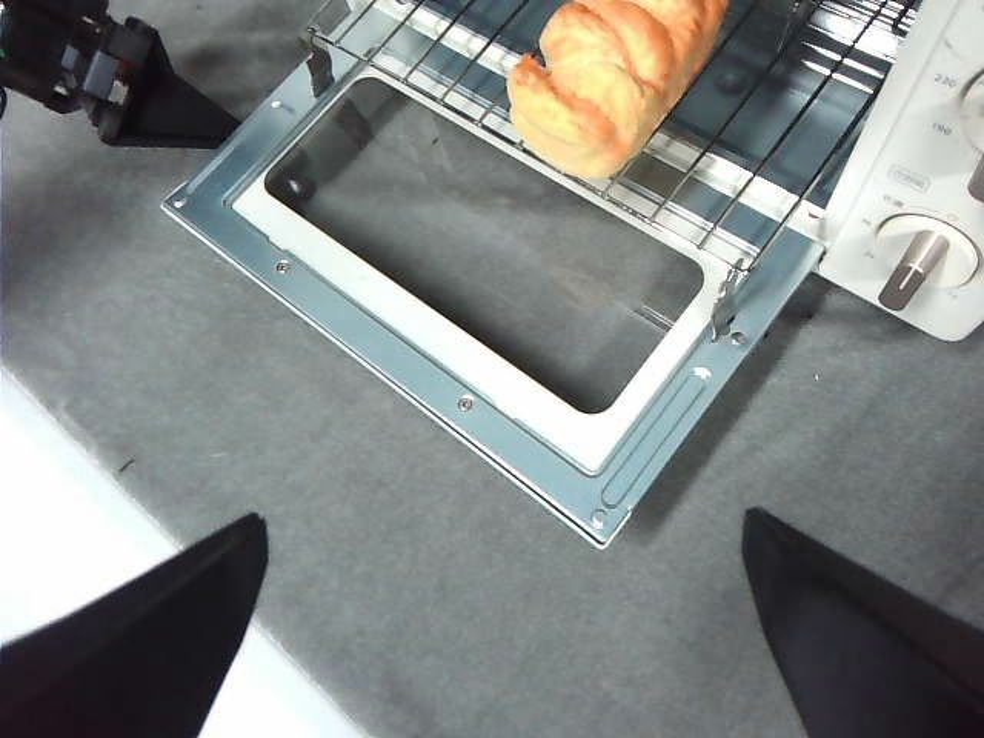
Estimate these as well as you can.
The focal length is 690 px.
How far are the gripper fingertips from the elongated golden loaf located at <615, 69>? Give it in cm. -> 19.6 cm.
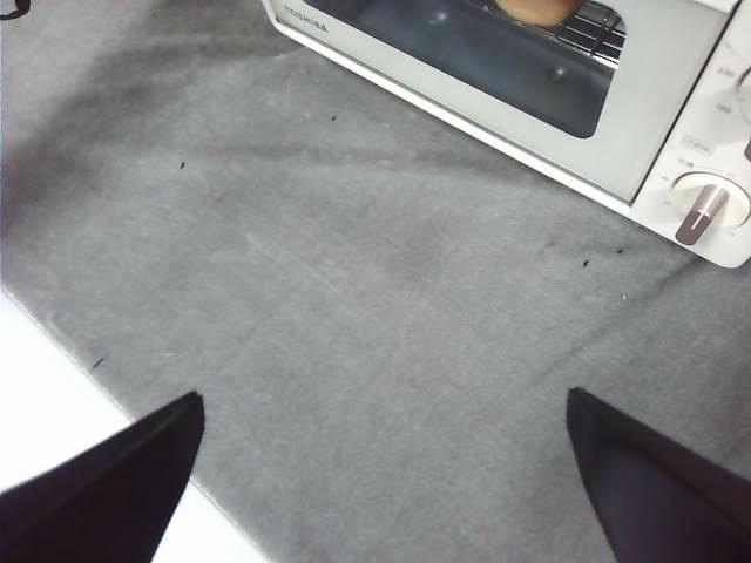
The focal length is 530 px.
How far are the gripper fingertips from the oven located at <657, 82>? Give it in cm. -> 19.2 cm.
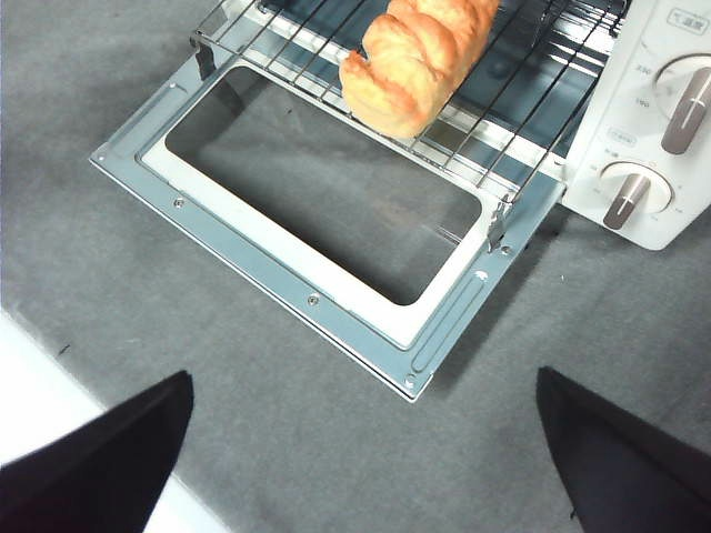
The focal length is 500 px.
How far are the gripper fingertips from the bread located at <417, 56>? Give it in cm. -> 19.8 cm.
